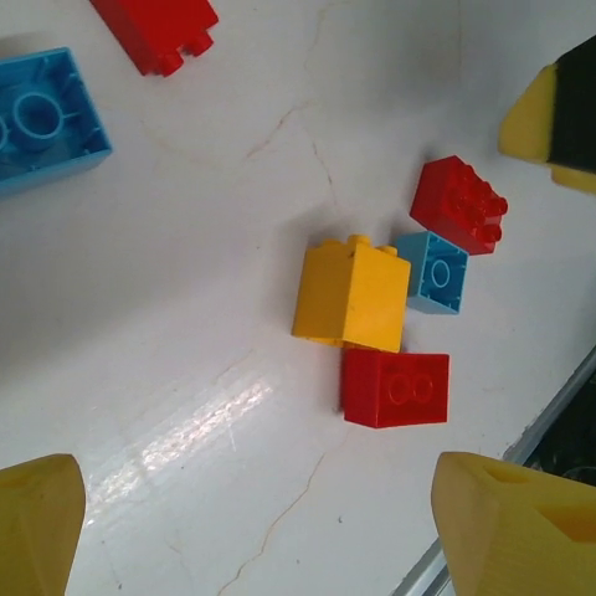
Question: So that the arms' paths don't cross, which object should the left-hand arm in the image handle, the four-stud yellow brick at (354, 282) or the red block at (456, 204)?
Answer: the four-stud yellow brick

Question: Would the claim 'the red block at (456, 204) sits to the left of the four-stud yellow brick at (354, 282) from the camera's view' be accurate?
Answer: no

